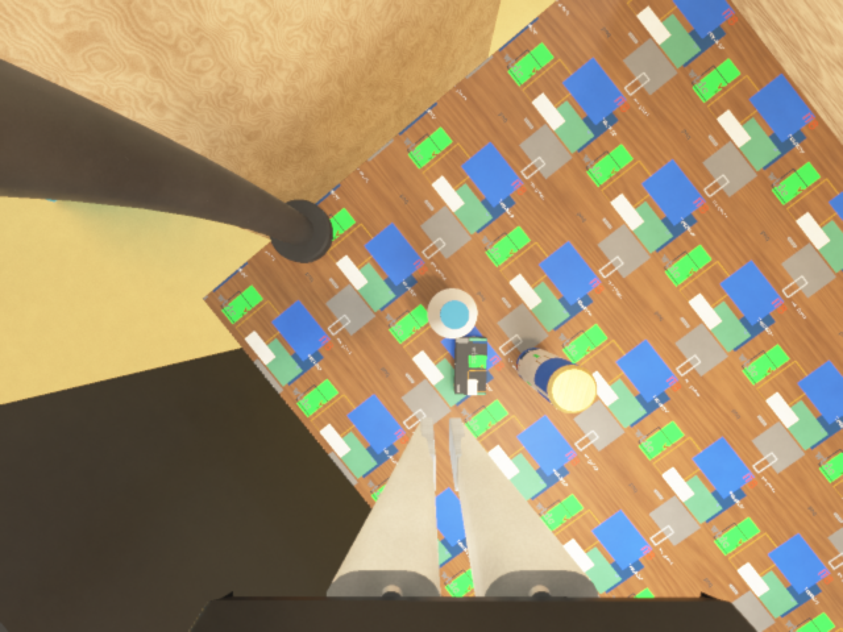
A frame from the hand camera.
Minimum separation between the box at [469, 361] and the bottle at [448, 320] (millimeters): 10
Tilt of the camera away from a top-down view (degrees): 3
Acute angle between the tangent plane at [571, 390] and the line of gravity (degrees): 90
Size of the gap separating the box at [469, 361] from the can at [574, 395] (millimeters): 46
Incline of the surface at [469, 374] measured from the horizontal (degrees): 0
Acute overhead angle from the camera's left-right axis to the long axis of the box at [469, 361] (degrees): 89
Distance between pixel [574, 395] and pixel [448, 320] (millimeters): 158
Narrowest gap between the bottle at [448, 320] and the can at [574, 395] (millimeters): 95
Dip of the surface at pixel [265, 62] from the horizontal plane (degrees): 90
